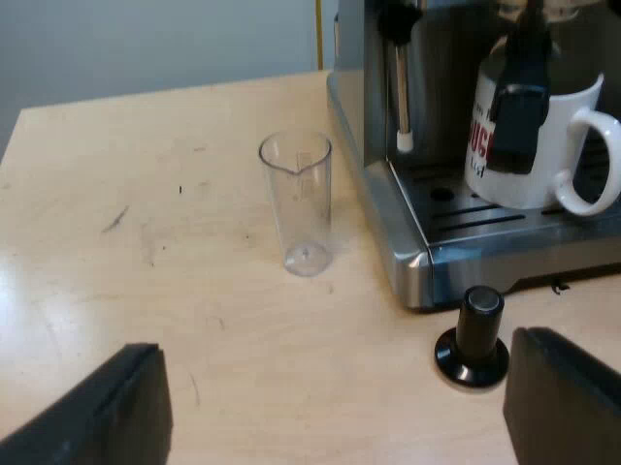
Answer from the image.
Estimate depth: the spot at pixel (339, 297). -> Roughly 460 mm.
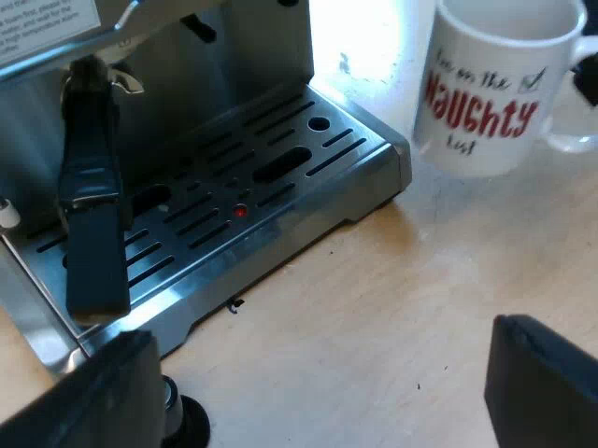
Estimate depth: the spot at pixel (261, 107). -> Roughly 487 mm.
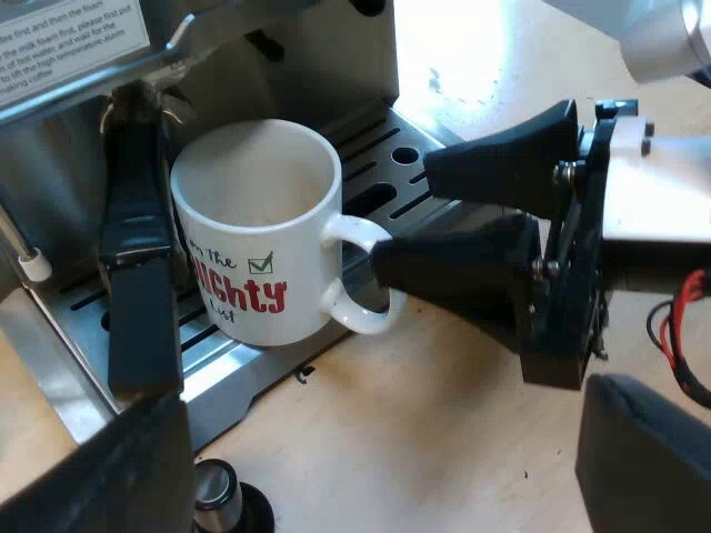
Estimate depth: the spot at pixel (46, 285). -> Roughly 391 mm.
